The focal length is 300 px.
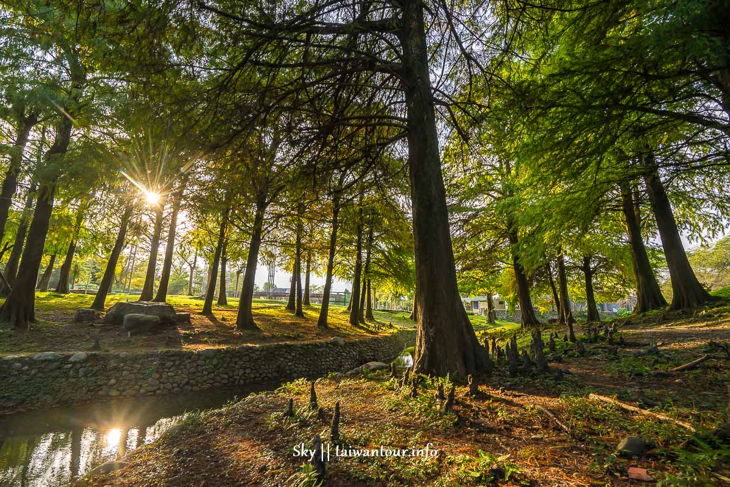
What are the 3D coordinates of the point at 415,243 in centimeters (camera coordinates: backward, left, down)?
(-518, -87, -1)

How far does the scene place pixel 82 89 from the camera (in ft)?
32.0

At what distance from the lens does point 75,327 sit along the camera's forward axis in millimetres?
9906

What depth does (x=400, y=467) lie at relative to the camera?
8.09ft

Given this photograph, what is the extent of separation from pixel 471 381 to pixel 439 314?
3.52 feet

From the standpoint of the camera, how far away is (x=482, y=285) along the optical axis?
1642 centimetres

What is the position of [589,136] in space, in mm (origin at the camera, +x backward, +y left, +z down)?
(-4859, -3660, -1748)

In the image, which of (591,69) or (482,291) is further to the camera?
(482,291)

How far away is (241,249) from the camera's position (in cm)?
1702

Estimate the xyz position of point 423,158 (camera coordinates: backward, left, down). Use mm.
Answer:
(-5188, -1010, -1475)

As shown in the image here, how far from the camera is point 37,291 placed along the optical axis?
19.2 metres

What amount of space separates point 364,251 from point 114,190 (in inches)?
456

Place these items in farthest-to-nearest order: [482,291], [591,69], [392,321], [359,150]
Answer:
[392,321], [482,291], [359,150], [591,69]

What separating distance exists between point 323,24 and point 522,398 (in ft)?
17.4

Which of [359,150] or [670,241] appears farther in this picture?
[670,241]

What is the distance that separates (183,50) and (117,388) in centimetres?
783

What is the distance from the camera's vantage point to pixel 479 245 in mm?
13633

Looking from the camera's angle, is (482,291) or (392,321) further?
(392,321)

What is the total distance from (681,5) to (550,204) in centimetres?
471

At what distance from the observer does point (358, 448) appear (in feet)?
9.33

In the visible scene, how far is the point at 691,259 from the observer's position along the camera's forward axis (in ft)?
85.5

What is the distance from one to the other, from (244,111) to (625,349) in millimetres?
7995

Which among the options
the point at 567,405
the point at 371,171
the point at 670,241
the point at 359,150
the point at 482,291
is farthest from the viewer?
the point at 482,291
